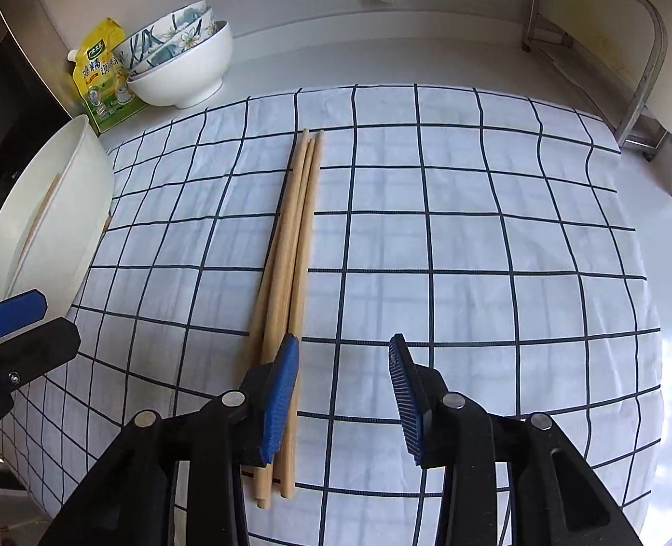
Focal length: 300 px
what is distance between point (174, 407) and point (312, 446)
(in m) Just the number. 0.087
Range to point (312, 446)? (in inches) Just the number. 5.1
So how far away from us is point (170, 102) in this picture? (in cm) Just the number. 25.6
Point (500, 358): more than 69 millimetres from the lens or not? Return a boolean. True
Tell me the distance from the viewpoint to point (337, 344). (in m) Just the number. 0.149
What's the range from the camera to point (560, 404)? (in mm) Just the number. 111
